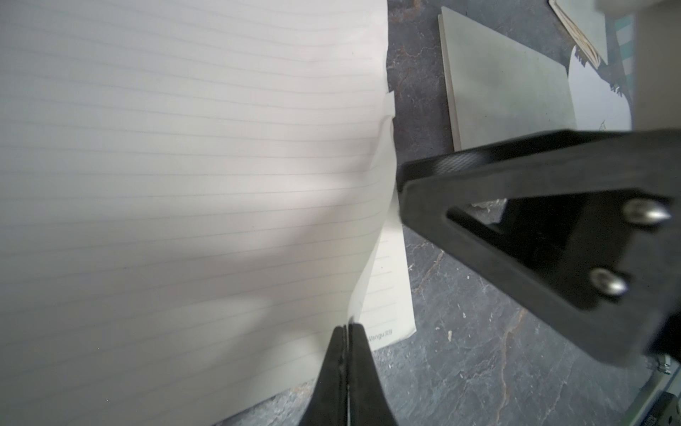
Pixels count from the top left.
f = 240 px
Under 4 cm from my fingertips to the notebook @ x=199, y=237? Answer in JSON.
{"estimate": false}
